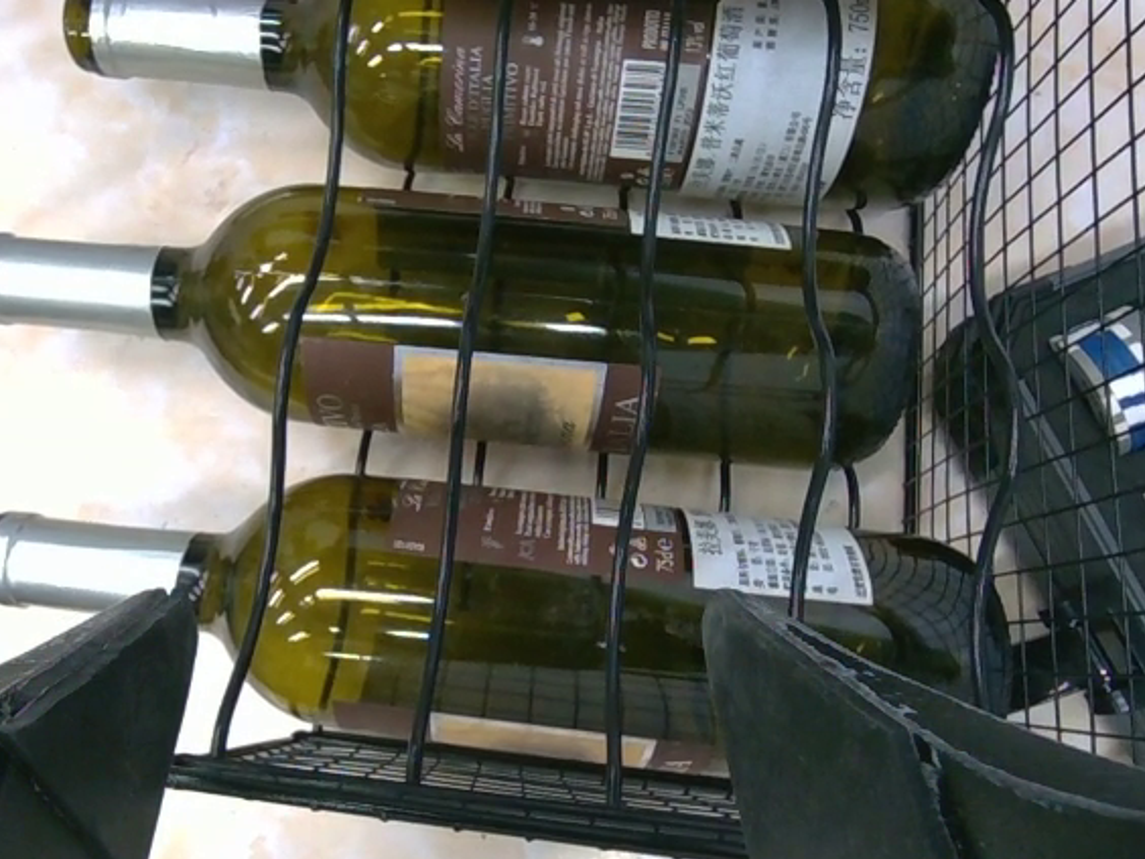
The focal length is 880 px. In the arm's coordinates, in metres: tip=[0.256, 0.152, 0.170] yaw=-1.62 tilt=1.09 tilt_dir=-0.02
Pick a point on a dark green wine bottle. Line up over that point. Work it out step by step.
Dark green wine bottle: at (585, 72)
Going straight down, the gripper lands at: (459, 642)
Error right in the picture ≈ 0.036 m
Error up in the picture ≈ 0.166 m
Picture right, in the arm's axes = (cos(yaw), sin(yaw)) = (cos(-1.62), sin(-1.62)) = (-0.049, -0.999)
Picture up, in the arm's axes = (-sin(yaw), cos(yaw)) = (0.999, -0.049)
Move = error right · picture right + error up · picture up = 0.036 · (-0.049, -0.999) + 0.166 · (0.999, -0.049) = (0.164, -0.044) m
Target = tip + move = (0.256, 0.152) + (0.164, -0.044) = (0.420, 0.108) m
Distance to move = √(0.164² + (-0.044)²) = 0.170 m
Already lined up (within 0.02 m)? 0.170 ≥ 0.02, so no
